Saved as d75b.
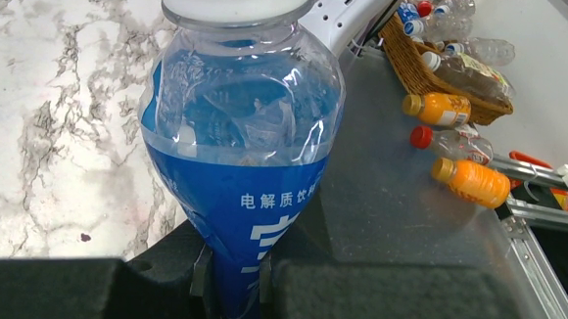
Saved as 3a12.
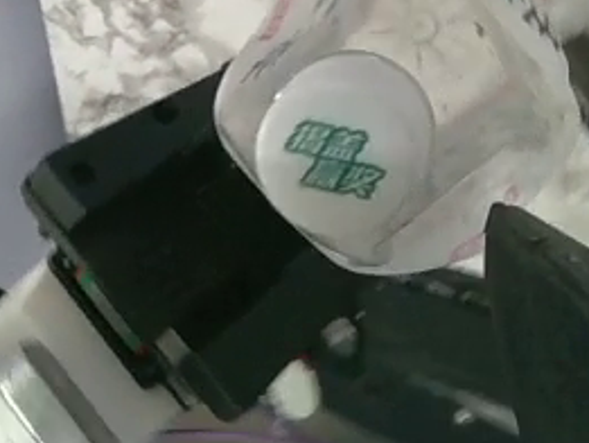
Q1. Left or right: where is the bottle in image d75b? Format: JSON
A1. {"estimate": "right"}

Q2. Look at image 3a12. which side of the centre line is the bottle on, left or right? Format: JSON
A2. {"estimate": "right"}

